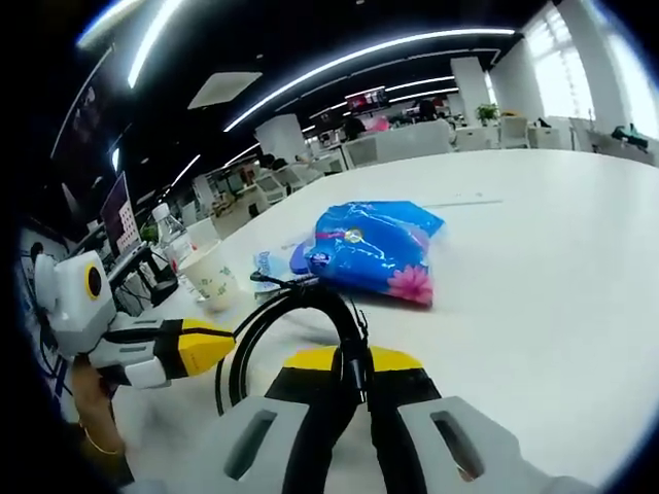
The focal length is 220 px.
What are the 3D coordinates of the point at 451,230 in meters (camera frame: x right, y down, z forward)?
(0.136, -0.029, 0.270)

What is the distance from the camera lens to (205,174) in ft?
15.586

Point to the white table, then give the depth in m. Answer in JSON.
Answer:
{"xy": [535, 267], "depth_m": 0.159}

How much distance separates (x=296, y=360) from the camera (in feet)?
0.284

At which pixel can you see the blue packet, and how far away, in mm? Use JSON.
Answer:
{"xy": [377, 247], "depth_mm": 193}

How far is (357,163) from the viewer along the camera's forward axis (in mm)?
2141

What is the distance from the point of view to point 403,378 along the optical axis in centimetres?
7.5

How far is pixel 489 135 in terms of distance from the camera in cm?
207.9

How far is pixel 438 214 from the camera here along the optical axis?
0.323 meters

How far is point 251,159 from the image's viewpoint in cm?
512.8

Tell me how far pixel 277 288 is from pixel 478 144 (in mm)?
3013

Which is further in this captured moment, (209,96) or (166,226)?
(209,96)

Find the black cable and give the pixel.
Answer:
[270, 319]

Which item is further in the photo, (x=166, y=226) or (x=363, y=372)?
(x=166, y=226)

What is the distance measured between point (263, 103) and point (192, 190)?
302.6 cm

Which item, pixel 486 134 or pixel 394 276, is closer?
pixel 394 276

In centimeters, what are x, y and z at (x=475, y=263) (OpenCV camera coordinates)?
(12.9, 1.3, 20.0)

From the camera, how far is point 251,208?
4680 millimetres

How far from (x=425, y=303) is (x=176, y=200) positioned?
6.614 metres

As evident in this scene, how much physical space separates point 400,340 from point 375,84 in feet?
19.823
